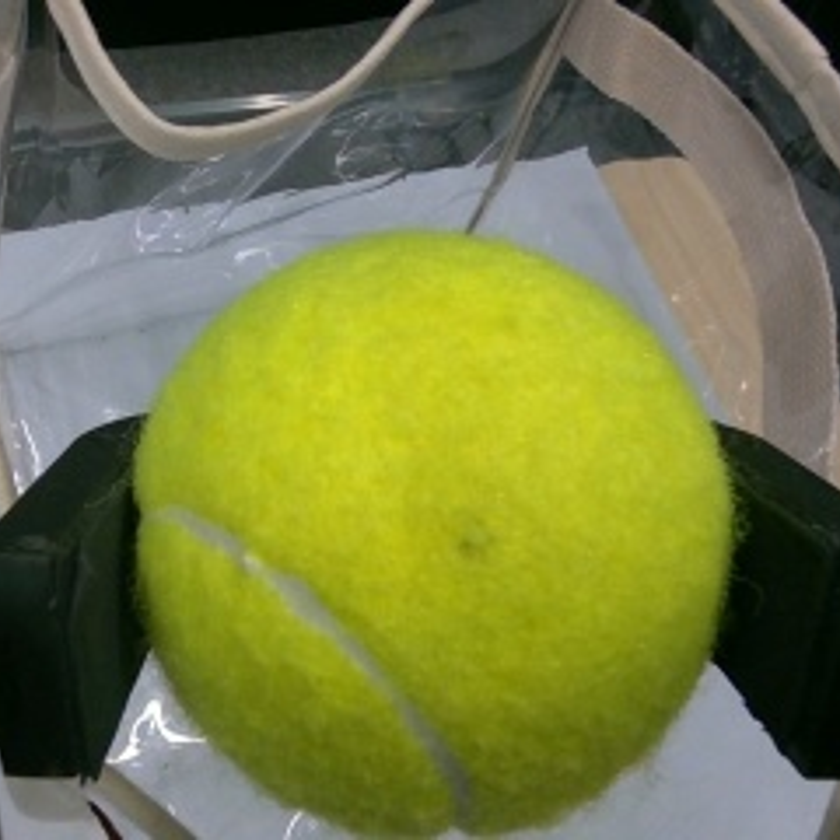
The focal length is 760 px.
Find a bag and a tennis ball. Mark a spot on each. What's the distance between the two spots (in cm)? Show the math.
Bag: pixel (750, 187), depth ≈ 23.4 cm
Tennis ball: pixel (435, 491), depth ≈ 6.6 cm
Difference in the image plane ≈ 14.0 cm
Depth difference = 23.4 - 6.6 = 16.8 cm
Straight-line distance = sqrt(difference in the image plane^2 + depth difference^2) = sqrt(14.0^2 + 16.8^2) = 21.9 cm
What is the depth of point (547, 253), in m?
0.427
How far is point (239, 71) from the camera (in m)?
1.324
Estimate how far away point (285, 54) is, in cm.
135.5
